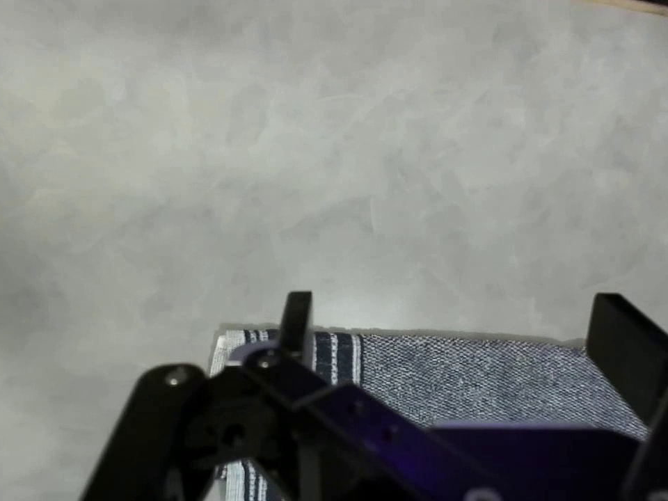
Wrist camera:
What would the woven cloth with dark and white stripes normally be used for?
Drying or wiping things

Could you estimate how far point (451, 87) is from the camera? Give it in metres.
0.432

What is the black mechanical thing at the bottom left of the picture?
Part of a gripper

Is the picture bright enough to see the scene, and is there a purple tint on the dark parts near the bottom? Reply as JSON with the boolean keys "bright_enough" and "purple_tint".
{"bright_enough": true, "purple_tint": true}

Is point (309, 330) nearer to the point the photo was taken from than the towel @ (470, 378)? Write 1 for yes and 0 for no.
1

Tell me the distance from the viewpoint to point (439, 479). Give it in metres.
0.071

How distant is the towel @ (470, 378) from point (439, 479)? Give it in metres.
0.403

